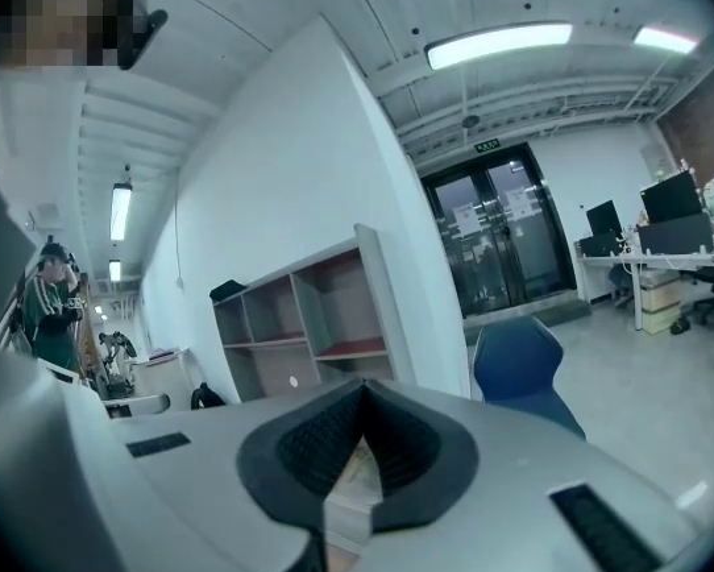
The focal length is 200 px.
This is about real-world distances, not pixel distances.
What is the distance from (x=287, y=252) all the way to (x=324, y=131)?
1.693ft

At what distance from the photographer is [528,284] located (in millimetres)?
2398

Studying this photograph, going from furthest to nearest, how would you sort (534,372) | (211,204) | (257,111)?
(211,204) > (257,111) > (534,372)

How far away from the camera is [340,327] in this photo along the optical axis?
0.71 m

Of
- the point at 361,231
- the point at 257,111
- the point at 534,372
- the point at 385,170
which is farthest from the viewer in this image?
the point at 257,111

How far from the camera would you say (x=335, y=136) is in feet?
2.09

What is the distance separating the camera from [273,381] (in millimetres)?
945

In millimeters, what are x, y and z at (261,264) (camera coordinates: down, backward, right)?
(-99, -871, -446)

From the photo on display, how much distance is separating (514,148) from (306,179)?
3.50 meters

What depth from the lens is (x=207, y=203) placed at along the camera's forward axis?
3.738ft

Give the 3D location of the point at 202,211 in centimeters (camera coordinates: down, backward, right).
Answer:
(-53.1, -118.3, -113.4)

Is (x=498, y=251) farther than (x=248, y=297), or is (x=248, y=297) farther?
(x=498, y=251)

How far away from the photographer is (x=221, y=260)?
41.61 inches

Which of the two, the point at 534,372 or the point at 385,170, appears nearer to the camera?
the point at 385,170

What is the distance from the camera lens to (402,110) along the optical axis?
163.4 cm

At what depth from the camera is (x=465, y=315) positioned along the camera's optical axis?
2890mm

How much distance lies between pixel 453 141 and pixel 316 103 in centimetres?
258.3

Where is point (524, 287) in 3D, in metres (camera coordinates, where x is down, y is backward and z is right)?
(0.050, -2.431, 2.531)

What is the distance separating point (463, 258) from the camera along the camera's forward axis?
283.2 centimetres

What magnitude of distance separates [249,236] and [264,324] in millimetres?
444

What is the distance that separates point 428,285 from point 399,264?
122 millimetres

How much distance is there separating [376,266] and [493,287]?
2956 millimetres
